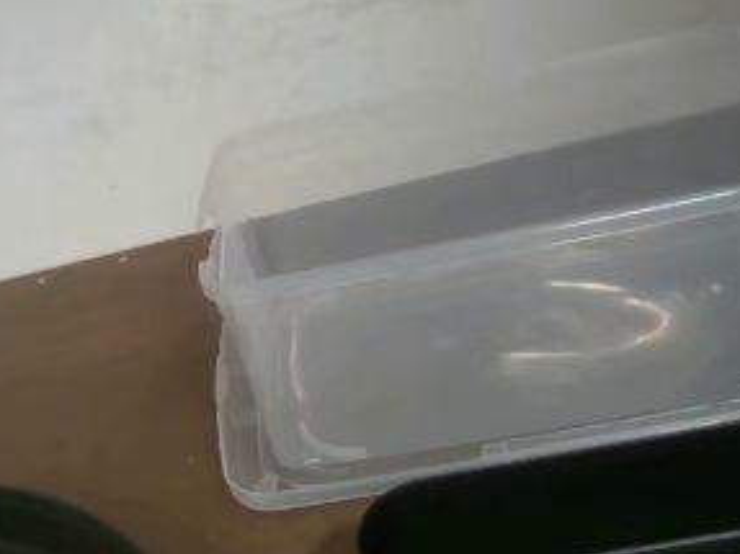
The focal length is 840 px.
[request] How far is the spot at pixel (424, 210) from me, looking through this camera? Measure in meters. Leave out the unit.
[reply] 0.492
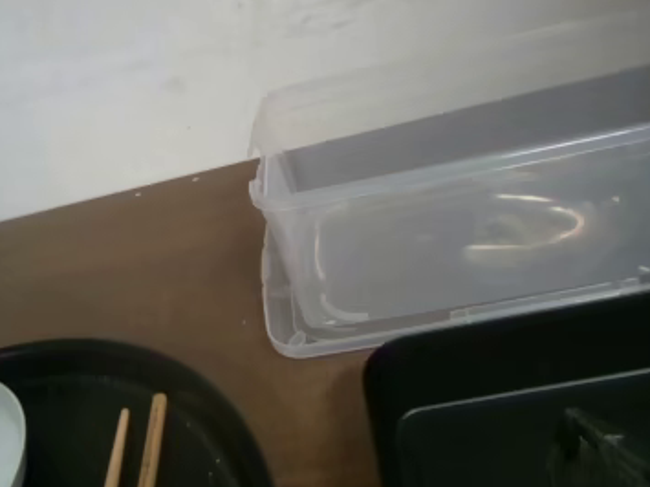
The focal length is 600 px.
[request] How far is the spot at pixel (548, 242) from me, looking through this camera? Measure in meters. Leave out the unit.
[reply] 0.339
